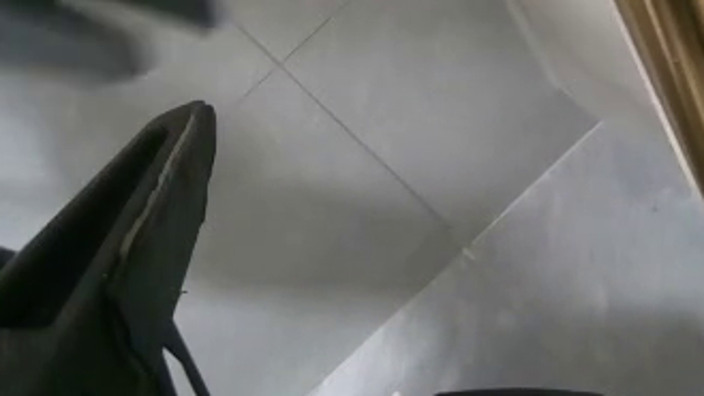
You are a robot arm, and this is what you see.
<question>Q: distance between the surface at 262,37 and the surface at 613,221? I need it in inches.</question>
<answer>17.7 in</answer>
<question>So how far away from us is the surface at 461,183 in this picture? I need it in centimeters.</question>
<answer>82.0 cm</answer>
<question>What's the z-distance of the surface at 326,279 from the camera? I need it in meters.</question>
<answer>0.840 m</answer>
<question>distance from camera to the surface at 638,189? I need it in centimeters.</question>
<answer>78.3 cm</answer>
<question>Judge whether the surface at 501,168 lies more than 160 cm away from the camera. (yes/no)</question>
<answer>no</answer>
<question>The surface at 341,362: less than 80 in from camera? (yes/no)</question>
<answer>yes</answer>
